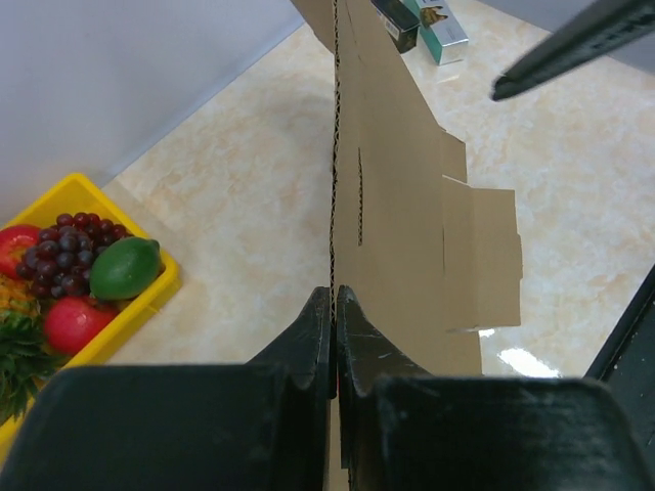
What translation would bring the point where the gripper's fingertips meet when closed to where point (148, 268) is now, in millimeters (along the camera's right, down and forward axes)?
(-219, 7, 323)

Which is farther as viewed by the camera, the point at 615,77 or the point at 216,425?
the point at 615,77

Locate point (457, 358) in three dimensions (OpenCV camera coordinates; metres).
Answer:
(0.145, 0.130, 0.461)

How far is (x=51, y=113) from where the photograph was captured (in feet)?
1.75

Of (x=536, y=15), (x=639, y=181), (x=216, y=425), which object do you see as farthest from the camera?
(x=536, y=15)

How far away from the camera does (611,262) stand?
20.52 inches

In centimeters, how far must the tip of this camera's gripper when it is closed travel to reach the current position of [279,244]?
43.0

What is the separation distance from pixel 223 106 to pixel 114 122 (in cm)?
17.7

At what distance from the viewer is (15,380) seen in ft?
1.45

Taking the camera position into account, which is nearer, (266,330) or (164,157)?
(266,330)

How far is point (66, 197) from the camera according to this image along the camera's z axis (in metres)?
0.58

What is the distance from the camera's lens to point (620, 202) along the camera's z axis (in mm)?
556

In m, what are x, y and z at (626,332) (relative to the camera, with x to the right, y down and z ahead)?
(0.359, 0.106, 0.482)

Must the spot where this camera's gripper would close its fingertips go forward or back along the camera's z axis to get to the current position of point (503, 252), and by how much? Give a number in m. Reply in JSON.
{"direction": "forward", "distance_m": 0.368}

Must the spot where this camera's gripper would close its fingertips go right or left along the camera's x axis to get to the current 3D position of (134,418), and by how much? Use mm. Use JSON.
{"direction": "left", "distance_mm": 17}

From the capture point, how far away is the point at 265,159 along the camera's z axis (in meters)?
0.64

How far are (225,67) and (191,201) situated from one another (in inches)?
10.60

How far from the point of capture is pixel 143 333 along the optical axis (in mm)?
534

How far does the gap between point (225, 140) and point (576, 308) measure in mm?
571

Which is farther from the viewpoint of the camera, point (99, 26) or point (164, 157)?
point (164, 157)

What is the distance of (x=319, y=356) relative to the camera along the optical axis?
84 mm

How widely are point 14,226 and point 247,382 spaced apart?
0.65 metres

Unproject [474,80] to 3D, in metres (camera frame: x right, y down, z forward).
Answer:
(0.240, -0.281, 0.673)

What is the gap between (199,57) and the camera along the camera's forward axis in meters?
0.66

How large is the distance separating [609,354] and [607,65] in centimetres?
48.7

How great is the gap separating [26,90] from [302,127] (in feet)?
1.22

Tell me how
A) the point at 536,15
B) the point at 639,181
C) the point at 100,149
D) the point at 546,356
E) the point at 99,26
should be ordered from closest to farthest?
the point at 546,356
the point at 99,26
the point at 639,181
the point at 100,149
the point at 536,15
